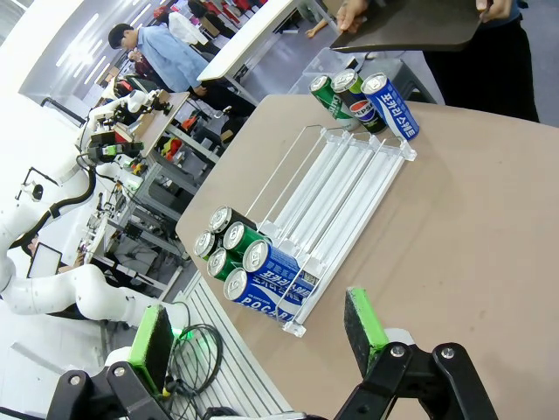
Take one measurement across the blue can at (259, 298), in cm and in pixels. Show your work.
True span ≈ 4.7 cm
Endpoints: (255, 309), (268, 282)
Span in pixels = √((268 - 255)² + (309 - 282)²) = 30 px
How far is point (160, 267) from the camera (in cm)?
322.8
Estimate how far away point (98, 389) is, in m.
0.085
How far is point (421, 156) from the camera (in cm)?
51.9
